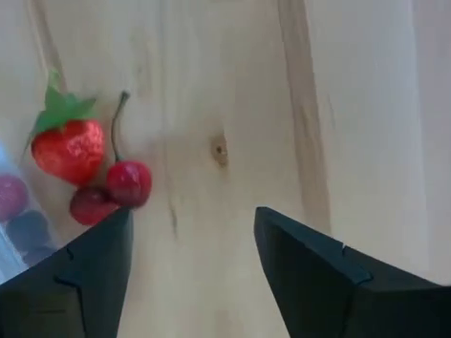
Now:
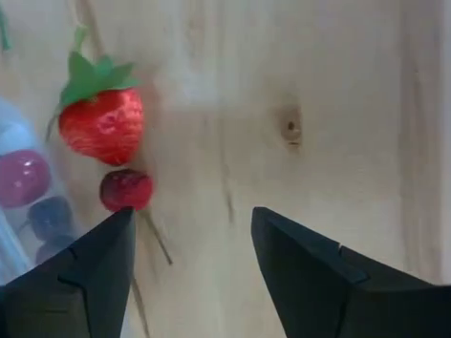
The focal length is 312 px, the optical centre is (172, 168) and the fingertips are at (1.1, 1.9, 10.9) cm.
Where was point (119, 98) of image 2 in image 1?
[85, 126]
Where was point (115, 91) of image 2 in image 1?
[80, 120]
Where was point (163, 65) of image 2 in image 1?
[119, 100]
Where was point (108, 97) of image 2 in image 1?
[75, 125]
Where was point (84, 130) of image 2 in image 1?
[56, 152]
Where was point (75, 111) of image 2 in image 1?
[47, 136]
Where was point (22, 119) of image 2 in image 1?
out of view
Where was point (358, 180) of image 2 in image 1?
[271, 192]
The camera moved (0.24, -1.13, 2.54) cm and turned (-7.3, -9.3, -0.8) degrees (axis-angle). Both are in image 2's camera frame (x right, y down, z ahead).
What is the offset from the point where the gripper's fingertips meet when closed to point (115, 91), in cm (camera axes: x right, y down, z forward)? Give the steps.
In image 1: (80, 120)
Lens distortion: small
With the camera's turn undone = (80, 120) rotated by (7.3, 9.3, 0.8) degrees = (132, 80)
Disparity in x = 132 - 115 = 17 px
Pixels from centre = 132 - 172 = -40 px
Depth = (focal length × move right - pixels from centre × move ahead) / disparity = (312 × 0.24 - (-40) × 2.54) / 17 = (74.88 - (-101.6)) / 17 = 176.48 / 17 = 10.4 cm
Right of the camera = (x - centre x) × depth / focal length = (115 - 172) × 10.4 / 312 = -1.9 cm
Down from the camera = (y - centre y) × depth / focal length = (91 - 168) × 10.4 / 312 = -2.6 cm
Offset = (right, down, depth) - fingertips = (-1.9, -2.6, 10.4) - (1.1, 1.9, 10.9) = (-3.0, -4.5, -0.5) cm
Between the fingers? no
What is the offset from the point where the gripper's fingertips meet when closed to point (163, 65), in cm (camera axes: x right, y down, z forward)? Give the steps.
In image 1: (119, 100)
Lens distortion: small
With the camera's turn undone = (119, 100) rotated by (7.3, 9.3, 0.8) degrees = (170, 58)
Disparity in x = 170 - 163 = 7 px, too small to triangulate
Estimated depth ≈ 12.1 cm
Right of the camera = (x - centre x) × depth / focal length = (163 - 172) × 12.1 / 312 = -0.3 cm
Down from the camera = (y - centre y) × depth / focal length = (65 - 168) × 12.1 / 312 = -4.0 cm
Offset = (right, down, depth) - fingertips = (-0.3, -4.0, 12.1) - (1.1, 1.9, 10.9) = (-1.4, -5.9, 1.2) cm
Between the fingers? no
